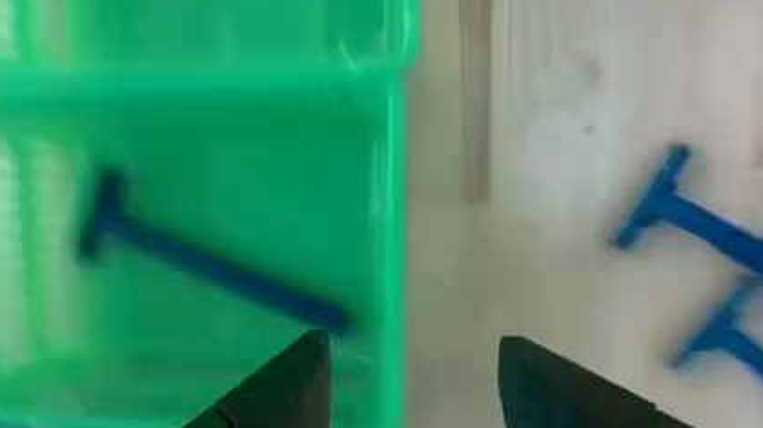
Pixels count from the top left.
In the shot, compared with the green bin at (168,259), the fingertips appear lower.
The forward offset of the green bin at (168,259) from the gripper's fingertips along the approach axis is 0.12 meters.
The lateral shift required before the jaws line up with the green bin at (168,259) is 0.08 meters to the left.
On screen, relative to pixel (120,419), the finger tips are higher.
